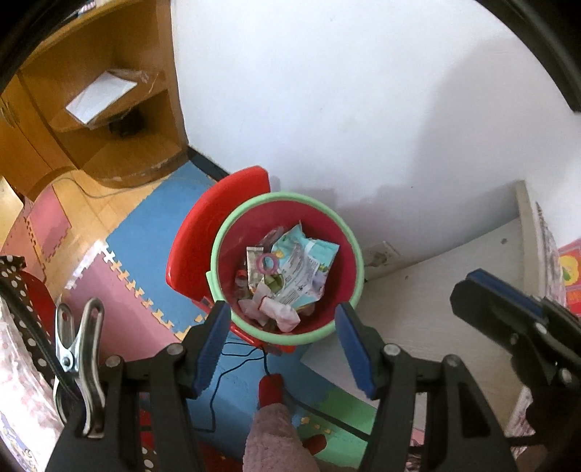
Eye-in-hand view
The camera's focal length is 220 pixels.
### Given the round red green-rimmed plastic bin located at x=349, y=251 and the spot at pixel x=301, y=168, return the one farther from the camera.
It would be the spot at pixel x=301, y=168.

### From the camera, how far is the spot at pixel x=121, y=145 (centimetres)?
Roughly 75.5 cm from the viewpoint.

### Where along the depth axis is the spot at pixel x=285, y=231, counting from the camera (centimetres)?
It's about 46.0 cm away.

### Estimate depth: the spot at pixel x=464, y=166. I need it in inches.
Maybe 10.1 in.

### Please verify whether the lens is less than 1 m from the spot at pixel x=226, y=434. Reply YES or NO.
YES

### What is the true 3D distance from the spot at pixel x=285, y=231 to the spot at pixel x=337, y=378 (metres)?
They're about 0.364 m apart.

